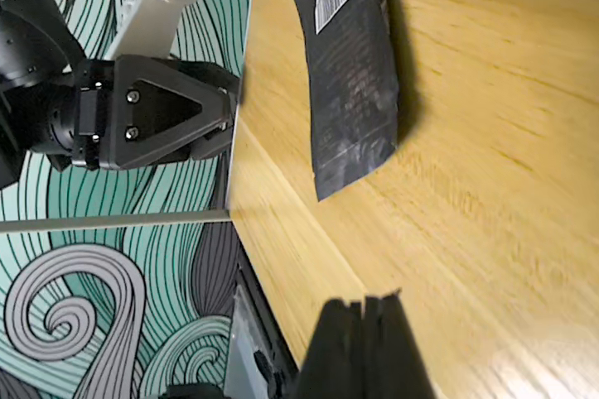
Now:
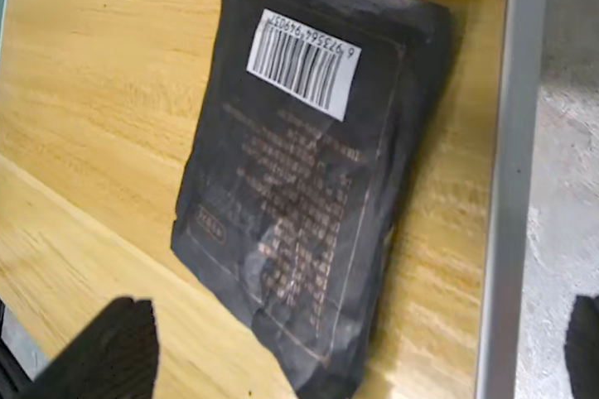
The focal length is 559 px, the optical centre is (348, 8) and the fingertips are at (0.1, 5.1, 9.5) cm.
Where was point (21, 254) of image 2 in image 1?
[253, 204]
